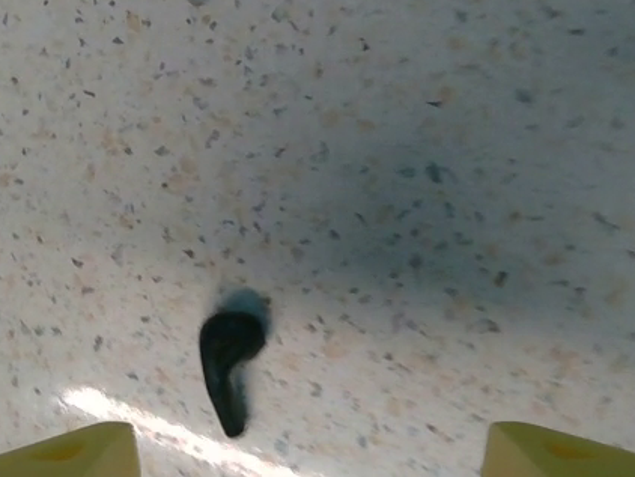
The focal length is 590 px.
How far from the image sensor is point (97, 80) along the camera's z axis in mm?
147

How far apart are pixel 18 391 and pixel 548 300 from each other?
0.140 metres

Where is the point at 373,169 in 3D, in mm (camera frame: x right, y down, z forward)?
(13, -17, 141)

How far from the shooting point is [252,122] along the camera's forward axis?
143 mm

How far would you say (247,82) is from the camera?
143 millimetres

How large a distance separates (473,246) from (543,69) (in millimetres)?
43

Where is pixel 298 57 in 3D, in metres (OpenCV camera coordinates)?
(-0.005, -0.043, 0.141)

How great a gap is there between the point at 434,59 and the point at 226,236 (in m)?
0.065

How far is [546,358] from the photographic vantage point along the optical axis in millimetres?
140

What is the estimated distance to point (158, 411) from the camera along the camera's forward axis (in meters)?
0.154

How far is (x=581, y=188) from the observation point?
13.5cm

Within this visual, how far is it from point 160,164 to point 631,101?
0.366ft

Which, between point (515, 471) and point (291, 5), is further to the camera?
point (291, 5)

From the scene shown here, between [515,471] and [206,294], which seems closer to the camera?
[515,471]

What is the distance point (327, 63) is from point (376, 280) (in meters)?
0.053

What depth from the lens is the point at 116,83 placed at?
147 mm

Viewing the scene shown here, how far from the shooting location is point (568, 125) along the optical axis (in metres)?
0.135

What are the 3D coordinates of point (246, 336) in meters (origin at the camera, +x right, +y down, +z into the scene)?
(-0.017, 0.023, 0.141)

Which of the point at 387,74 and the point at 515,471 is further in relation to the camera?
the point at 387,74

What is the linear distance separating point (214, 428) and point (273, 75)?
90mm

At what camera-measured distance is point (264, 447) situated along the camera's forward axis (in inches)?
5.94
